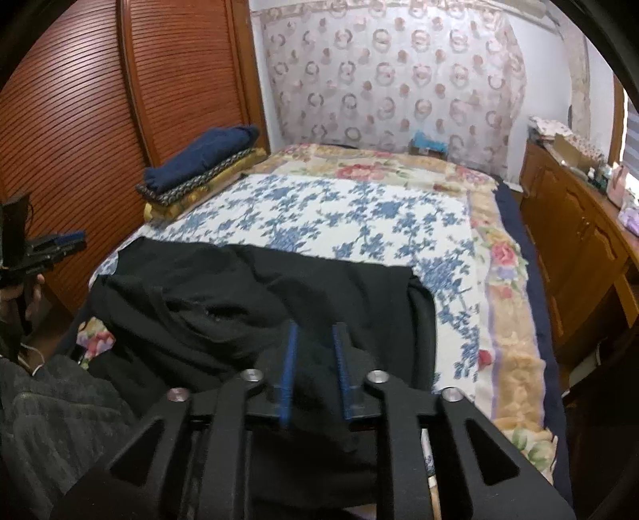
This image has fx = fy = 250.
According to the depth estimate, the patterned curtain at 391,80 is 154.2 cm from the camera.
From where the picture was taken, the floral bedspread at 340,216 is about 41.0 cm away.
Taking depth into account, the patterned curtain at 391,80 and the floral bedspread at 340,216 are 193.8 cm apart.
